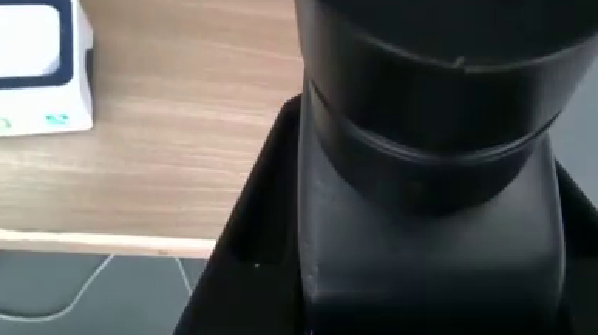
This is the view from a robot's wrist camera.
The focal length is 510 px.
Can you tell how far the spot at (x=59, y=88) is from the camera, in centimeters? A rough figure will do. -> 42
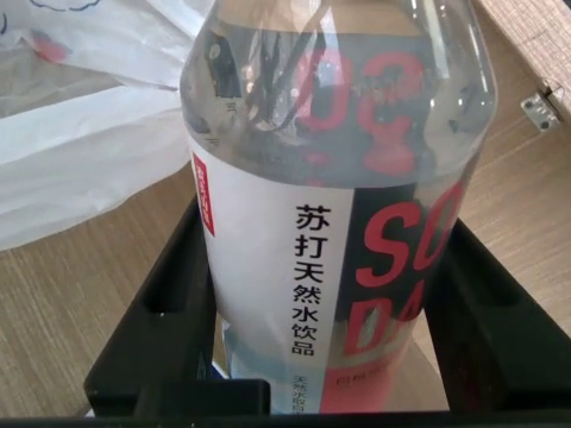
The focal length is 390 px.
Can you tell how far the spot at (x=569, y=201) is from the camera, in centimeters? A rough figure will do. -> 29
